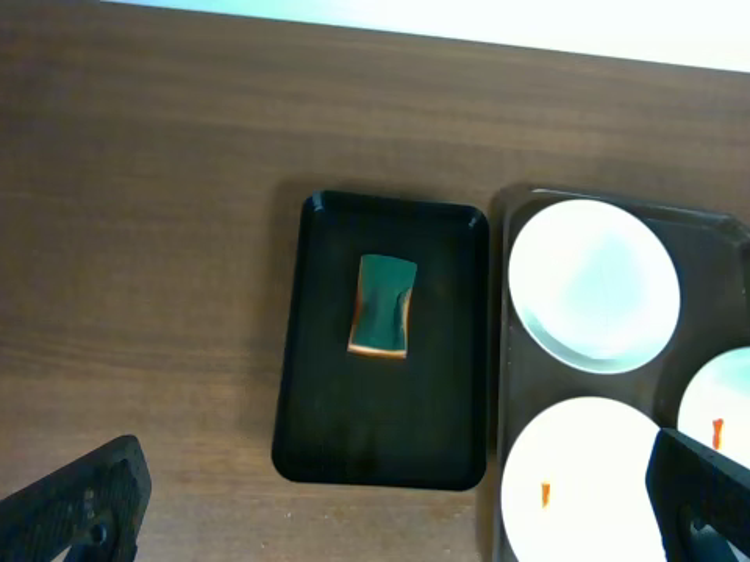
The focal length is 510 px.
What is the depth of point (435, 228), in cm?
54.5
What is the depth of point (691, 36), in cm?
61.6
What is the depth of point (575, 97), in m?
0.627
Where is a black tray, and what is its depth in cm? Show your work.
Location: (380, 422)
Endpoints: (377, 484), (392, 200)
Size in the image = sqrt((392 - 377)**2 + (484 - 200)**2) = 284 px
True size ~ 27.7 cm
Distance from the camera = focal length * true size / size in the image = 510 * 27.7 / 284 = 49.7 cm
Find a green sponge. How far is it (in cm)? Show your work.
Location: (377, 337)
Endpoints: (376, 354), (390, 259)
Size in the image = sqrt((390 - 376)**2 + (354 - 259)**2) = 96 px
True size ~ 9.5 cm
Distance from the camera = focal length * true size / size in the image = 510 * 9.5 / 96 = 50.5 cm
